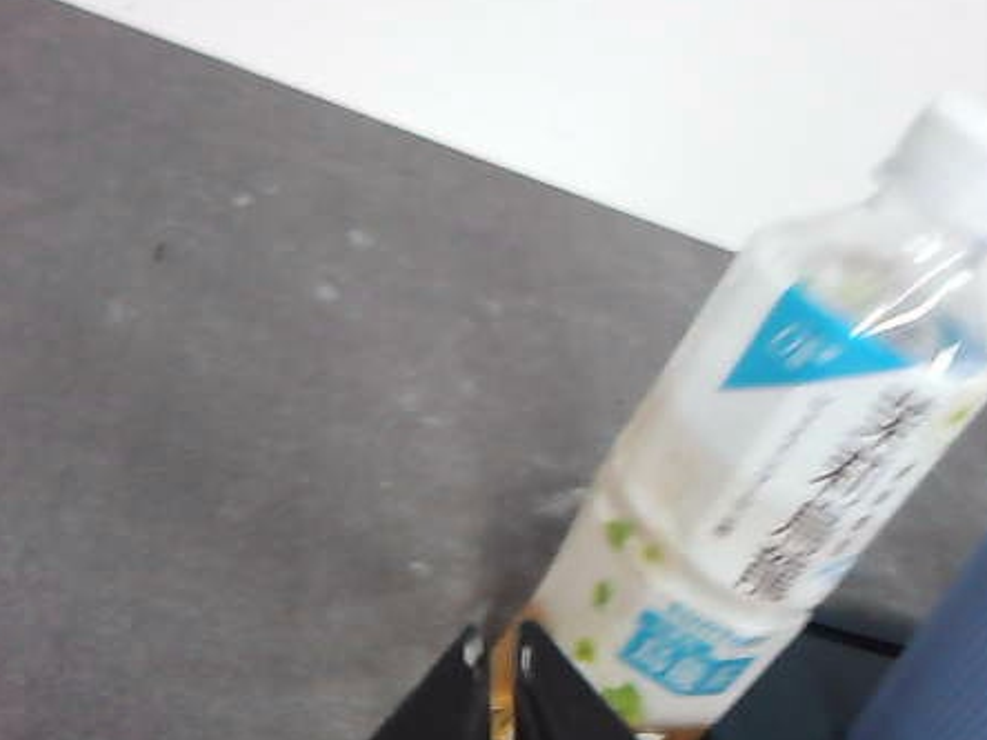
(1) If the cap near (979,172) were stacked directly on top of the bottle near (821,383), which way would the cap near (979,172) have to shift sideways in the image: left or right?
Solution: left
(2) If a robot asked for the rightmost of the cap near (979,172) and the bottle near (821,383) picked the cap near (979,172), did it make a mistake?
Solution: no
